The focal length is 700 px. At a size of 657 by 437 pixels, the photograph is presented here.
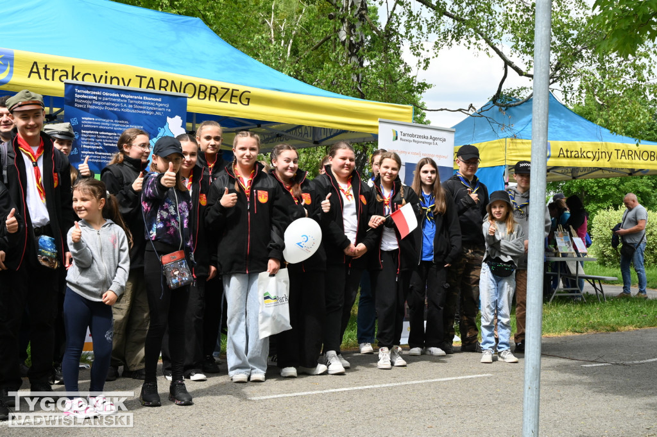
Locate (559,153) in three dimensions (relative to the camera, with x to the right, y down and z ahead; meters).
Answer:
(4.13, -1.17, 12.52)

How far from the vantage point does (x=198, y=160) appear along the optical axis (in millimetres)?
6387

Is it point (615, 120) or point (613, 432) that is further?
point (615, 120)

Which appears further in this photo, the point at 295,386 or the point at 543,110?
the point at 295,386

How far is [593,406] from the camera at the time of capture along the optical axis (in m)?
5.44

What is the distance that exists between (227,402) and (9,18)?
503 centimetres

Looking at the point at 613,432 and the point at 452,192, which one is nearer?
the point at 613,432

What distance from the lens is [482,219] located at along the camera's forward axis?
794 centimetres

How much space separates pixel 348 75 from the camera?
14.2m

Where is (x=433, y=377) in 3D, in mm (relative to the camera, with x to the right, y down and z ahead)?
(961, 1457, 6422)

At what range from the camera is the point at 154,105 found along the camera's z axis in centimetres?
705

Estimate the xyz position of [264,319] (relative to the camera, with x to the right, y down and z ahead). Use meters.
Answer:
(-0.54, 0.85, 5.91)

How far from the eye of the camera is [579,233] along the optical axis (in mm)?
13398

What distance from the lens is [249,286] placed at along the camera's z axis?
6.01 m

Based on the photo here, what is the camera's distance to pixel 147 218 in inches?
201

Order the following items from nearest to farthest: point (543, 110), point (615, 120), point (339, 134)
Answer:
point (543, 110) → point (339, 134) → point (615, 120)

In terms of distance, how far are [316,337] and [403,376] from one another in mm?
887

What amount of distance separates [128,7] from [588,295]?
32.3 ft

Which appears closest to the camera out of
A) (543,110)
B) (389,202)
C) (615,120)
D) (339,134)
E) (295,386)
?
(543,110)

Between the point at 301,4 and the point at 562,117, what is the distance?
17.8 meters

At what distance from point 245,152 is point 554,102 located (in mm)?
10411

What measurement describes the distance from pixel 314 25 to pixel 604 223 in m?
13.3

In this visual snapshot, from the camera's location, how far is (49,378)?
524cm
